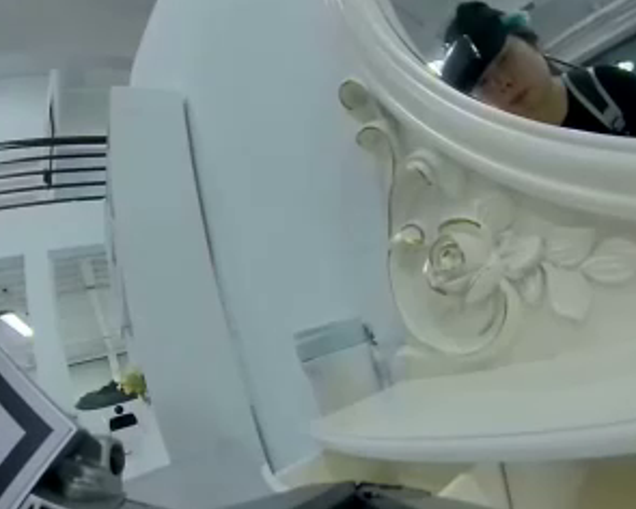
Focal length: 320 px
What's the distance to the surface at 242,35 from the camera position? A rough figure will do. Spell it out. seventy-four centimetres
ok so the surface at 507,231 and the surface at 251,169, which one is further away from the camera in this shot the surface at 251,169
What's the camera's distance to the surface at 417,141? A rough figure will do. Spell it out. twenty-nine centimetres
